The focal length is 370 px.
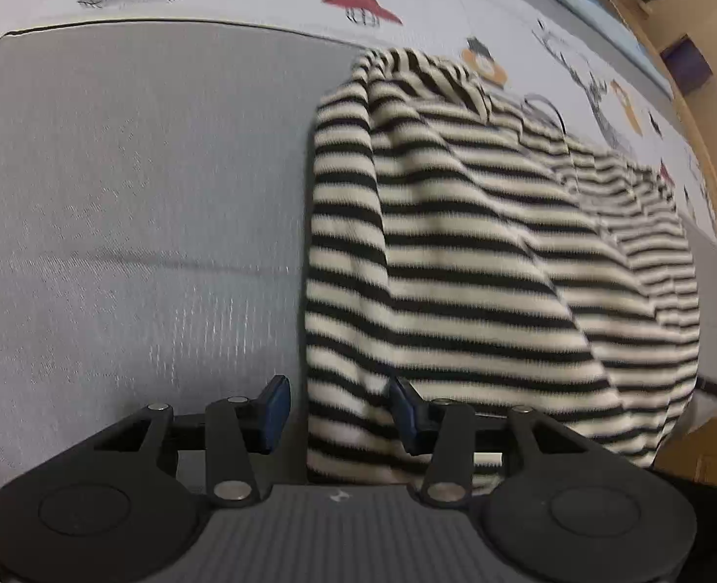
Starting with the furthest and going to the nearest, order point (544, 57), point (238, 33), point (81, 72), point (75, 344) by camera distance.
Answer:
point (544, 57)
point (238, 33)
point (81, 72)
point (75, 344)

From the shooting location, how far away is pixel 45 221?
14.4 cm

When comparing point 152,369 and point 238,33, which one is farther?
point 238,33

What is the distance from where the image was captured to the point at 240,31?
0.212 metres

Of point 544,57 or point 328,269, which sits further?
point 544,57

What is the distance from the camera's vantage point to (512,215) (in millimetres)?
204

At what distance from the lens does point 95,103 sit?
0.164m

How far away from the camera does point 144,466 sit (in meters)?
0.058

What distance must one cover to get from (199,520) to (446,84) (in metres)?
0.259

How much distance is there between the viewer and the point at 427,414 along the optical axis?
10.2 centimetres

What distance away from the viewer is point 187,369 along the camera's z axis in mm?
162

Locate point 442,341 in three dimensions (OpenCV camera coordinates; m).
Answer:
(0.040, 0.024, 0.169)

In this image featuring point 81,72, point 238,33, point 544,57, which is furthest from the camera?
point 544,57

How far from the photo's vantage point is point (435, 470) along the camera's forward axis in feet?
0.218

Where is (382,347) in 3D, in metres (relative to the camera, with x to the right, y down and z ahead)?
(0.011, 0.025, 0.165)

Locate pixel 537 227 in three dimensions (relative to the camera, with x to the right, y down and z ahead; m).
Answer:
(0.110, -0.039, 0.202)

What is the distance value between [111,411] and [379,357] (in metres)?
0.135

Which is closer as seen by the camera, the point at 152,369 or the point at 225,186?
the point at 152,369

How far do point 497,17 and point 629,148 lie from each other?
272mm

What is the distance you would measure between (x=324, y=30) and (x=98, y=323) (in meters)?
0.265

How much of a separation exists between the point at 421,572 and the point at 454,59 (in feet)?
1.208

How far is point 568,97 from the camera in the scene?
1.181ft

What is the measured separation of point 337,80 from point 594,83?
0.470m
